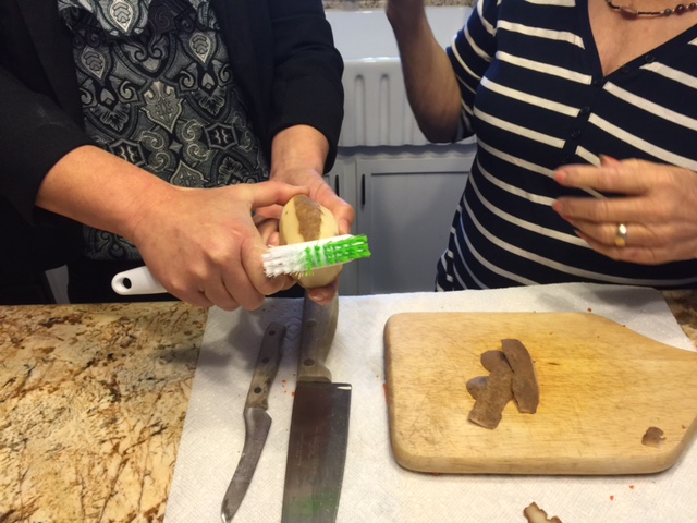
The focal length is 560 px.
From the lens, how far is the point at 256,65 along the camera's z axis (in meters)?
0.92

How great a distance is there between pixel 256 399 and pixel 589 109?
0.67 meters

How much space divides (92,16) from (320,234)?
1.61 feet

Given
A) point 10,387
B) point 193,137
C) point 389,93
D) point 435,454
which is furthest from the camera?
point 389,93

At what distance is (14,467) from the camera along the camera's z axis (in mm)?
699

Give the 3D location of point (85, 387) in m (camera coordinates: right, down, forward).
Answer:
(-0.37, 0.18, 0.80)

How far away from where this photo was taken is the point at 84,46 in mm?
851

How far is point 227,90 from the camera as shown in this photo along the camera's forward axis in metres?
0.95

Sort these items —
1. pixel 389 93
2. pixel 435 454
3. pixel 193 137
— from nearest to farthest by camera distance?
pixel 435 454 < pixel 193 137 < pixel 389 93

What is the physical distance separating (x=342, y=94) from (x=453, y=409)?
570mm

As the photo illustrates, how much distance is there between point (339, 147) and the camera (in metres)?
1.60

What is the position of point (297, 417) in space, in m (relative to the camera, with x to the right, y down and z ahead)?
(-0.07, 0.20, 0.73)

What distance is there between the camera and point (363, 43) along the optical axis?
1666mm

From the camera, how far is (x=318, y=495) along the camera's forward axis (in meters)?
0.66

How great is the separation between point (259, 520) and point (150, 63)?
2.25ft

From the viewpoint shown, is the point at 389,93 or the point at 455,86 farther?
the point at 389,93

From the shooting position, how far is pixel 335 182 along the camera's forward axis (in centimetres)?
168

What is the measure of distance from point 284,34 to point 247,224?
0.47 m

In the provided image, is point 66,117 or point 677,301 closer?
point 66,117

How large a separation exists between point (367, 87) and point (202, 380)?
0.93 m

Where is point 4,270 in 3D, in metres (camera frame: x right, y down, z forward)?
(-0.62, 0.02, 1.02)

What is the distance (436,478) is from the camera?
69cm
